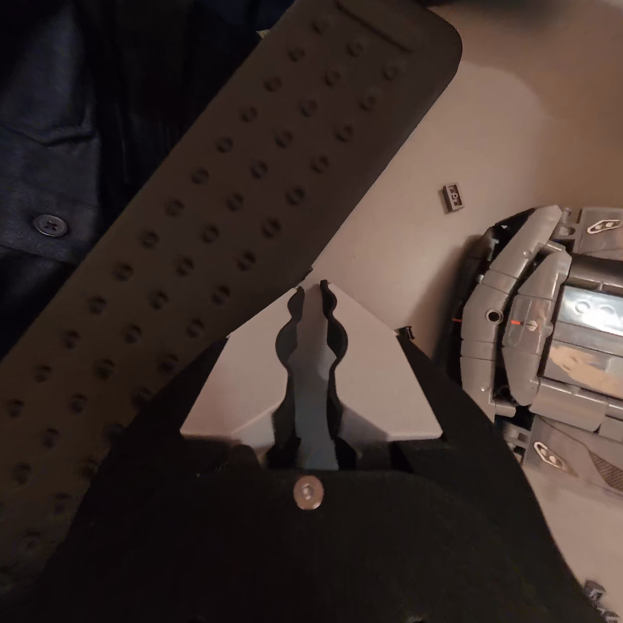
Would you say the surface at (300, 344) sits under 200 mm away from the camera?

Yes.

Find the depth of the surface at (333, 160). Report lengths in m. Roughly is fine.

Approx. 0.14 m.

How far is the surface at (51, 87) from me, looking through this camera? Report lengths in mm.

Approx. 156 mm.

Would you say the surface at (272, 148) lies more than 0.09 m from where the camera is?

Yes.

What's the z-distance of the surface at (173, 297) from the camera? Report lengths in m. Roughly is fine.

Approx. 0.14 m.

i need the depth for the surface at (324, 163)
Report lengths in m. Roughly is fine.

Approx. 0.14 m.

